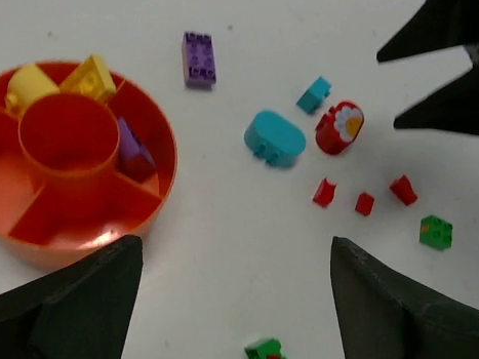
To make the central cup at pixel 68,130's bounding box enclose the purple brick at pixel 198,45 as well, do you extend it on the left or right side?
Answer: right
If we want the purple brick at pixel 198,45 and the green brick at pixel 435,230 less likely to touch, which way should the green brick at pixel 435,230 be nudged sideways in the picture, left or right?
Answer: right
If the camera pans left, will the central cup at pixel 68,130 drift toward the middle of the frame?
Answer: yes
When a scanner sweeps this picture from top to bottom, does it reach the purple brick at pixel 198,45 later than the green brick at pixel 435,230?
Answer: no
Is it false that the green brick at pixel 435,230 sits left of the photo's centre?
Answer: yes
